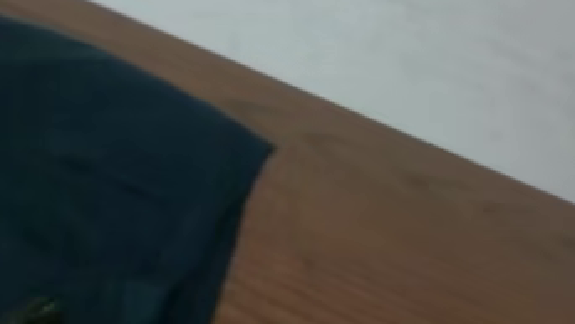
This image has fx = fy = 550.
From where the picture was taken, the spot at pixel (193,215) is about 0.334 metres away.
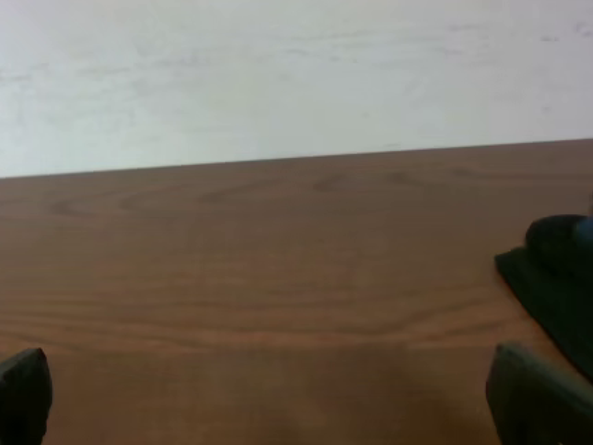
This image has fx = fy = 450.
From where the picture was taken, the spot at pixel (389,348) is about 0.317 metres away.
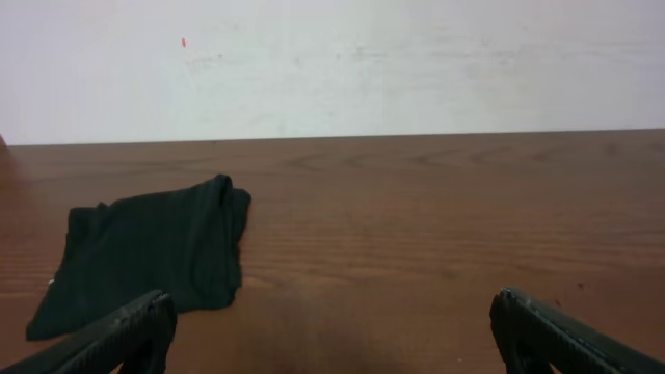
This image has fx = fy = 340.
From where the picture was taken, the spot at pixel (463,209) is about 0.419 metres away.
